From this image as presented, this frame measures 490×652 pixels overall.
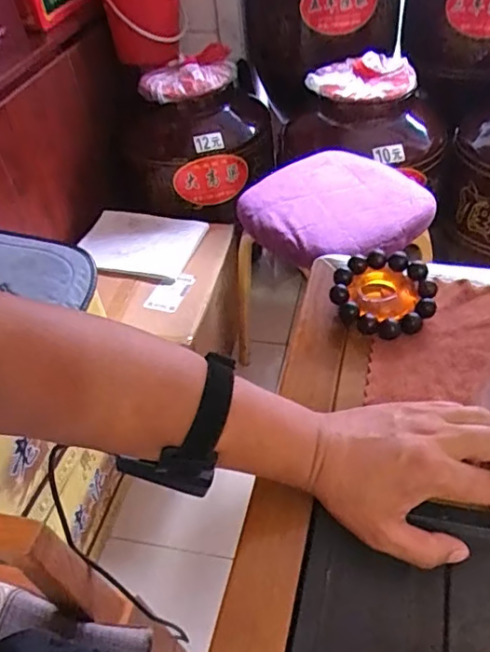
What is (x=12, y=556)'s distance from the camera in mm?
431

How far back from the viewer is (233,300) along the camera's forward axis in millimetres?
1281

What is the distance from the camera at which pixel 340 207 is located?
1.020 m

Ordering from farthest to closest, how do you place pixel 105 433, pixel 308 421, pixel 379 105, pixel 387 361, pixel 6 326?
pixel 379 105, pixel 387 361, pixel 308 421, pixel 105 433, pixel 6 326

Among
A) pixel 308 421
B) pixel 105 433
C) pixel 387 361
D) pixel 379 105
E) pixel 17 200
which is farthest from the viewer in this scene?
pixel 379 105

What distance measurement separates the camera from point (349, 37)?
1482 mm

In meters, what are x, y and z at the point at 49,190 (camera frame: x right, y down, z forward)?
(-0.450, -0.312, 1.290)

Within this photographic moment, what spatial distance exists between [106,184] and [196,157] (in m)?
0.225

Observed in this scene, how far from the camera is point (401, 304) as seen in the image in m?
0.505

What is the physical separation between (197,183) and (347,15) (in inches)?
23.40

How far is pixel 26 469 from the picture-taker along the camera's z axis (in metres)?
0.808

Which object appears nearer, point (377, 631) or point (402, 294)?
point (377, 631)

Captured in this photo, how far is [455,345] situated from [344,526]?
0.683ft

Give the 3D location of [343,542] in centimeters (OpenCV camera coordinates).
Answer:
(6.8, 15.0, 37.3)

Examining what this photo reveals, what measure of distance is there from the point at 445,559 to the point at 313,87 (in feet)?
3.838

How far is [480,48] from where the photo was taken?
4.537ft

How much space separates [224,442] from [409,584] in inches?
6.12

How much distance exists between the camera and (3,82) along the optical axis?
102.0 centimetres

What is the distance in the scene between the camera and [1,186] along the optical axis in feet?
3.466

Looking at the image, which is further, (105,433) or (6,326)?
(105,433)

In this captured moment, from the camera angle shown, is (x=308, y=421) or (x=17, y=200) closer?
(x=308, y=421)

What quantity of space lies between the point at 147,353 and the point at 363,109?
1.128 m

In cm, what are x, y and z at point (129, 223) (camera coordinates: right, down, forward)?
(-27.6, -24.4, 132.3)
